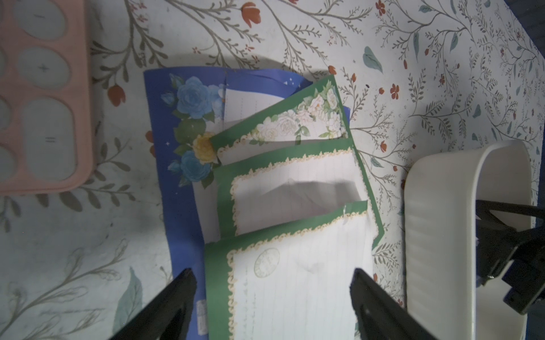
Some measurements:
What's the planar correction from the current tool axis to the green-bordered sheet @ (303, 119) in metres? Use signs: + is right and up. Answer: 0.024, 0.055
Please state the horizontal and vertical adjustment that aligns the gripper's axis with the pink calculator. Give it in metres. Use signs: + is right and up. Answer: -0.102, 0.064
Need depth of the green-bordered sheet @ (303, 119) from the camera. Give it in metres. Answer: 0.142
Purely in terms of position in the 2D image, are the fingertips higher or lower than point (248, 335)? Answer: higher
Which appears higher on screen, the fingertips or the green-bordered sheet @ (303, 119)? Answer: the green-bordered sheet @ (303, 119)
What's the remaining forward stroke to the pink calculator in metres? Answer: 0.022
